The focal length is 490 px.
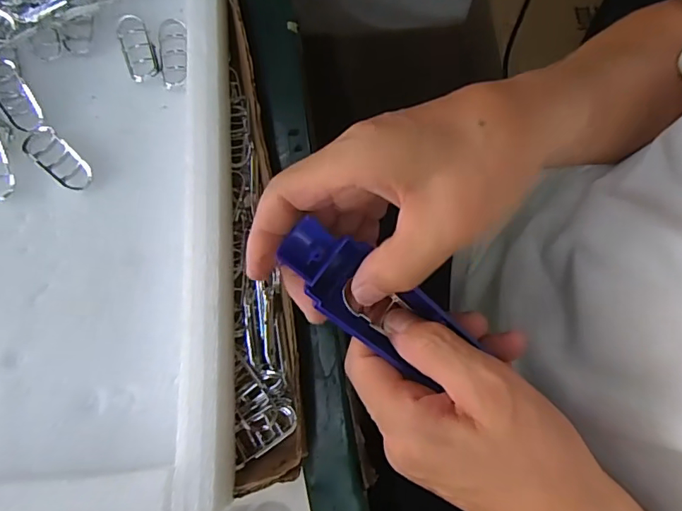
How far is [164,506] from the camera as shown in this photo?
222 mm

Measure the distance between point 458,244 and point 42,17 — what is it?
299 millimetres

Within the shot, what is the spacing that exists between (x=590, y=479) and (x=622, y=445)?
0.191 feet

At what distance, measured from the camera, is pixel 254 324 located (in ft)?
0.98

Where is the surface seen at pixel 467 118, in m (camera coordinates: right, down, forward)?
(0.054, -0.058, 0.208)

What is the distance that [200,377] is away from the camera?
0.792 feet

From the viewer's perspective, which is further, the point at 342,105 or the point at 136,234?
the point at 342,105

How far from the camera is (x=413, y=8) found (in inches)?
30.01

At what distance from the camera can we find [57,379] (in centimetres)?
26.7

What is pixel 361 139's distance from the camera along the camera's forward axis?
20.7 cm

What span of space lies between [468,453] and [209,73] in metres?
0.25

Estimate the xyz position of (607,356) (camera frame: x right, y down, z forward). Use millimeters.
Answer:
(146, 55, 269)

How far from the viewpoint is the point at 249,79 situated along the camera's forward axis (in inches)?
12.75

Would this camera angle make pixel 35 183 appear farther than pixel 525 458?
Yes

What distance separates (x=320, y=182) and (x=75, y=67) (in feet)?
0.70

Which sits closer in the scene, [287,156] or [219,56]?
[219,56]

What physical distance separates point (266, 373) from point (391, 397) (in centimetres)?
9.3

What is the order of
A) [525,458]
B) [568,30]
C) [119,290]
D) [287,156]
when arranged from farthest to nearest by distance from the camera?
[568,30] → [287,156] → [119,290] → [525,458]

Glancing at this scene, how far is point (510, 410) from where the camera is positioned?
8.36 inches

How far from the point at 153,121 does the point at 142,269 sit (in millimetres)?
98

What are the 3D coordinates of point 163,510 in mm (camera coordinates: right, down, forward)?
(-80, 115, 222)

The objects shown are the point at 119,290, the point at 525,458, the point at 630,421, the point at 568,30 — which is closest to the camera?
the point at 525,458

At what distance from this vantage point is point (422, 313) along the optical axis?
0.833 ft
